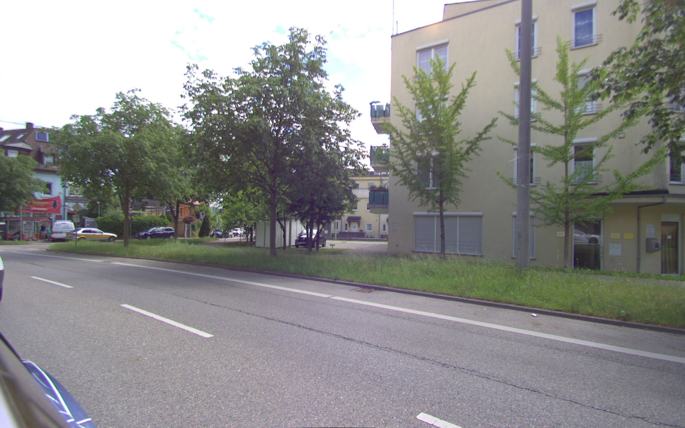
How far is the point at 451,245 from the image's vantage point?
59.4 feet

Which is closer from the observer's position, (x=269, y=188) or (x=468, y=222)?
(x=269, y=188)

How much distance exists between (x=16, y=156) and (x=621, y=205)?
169 feet

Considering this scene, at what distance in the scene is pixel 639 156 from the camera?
13853 mm

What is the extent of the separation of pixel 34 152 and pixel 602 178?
5067 cm

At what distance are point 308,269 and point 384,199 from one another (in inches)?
525

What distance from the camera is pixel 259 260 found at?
13283mm

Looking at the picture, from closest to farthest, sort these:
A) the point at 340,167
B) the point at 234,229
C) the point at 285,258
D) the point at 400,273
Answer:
the point at 400,273
the point at 340,167
the point at 285,258
the point at 234,229

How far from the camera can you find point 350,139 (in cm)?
1221

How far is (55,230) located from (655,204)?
44.5 meters

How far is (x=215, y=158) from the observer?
49.3 feet

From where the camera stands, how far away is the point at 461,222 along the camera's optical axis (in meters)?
17.9

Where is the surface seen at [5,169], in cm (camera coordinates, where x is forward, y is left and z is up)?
(3025, 2817, 356)

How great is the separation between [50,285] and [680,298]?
13.5 metres

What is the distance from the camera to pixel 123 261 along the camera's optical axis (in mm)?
15983

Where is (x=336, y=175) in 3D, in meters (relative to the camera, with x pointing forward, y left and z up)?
(13.67, 0.02, 1.39)

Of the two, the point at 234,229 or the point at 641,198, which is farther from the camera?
the point at 234,229

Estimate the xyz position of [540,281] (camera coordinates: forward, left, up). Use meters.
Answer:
(8.20, -4.69, -1.54)

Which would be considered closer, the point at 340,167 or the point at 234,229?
the point at 340,167

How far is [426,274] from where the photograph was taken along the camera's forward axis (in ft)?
31.3

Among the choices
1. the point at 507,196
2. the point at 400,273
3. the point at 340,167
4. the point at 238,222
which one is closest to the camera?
the point at 400,273

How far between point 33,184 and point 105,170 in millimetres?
21007

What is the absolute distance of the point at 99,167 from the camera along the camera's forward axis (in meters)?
18.0
